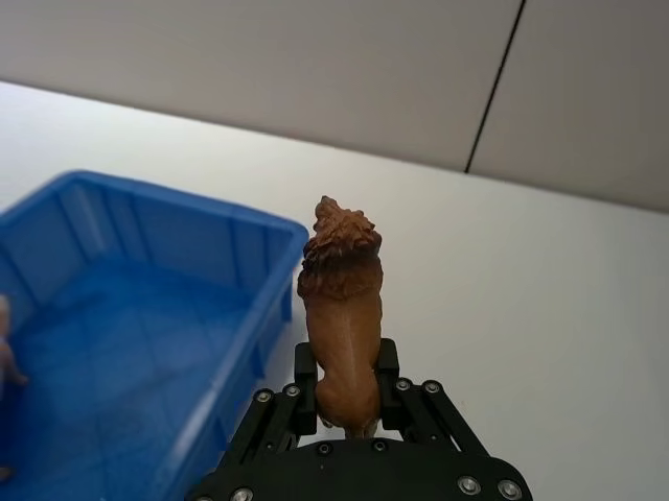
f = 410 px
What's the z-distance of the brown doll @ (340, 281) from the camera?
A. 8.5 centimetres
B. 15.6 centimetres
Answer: B.
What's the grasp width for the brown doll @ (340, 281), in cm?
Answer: 2.9 centimetres
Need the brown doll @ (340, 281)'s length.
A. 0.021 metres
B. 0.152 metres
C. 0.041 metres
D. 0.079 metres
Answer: D.
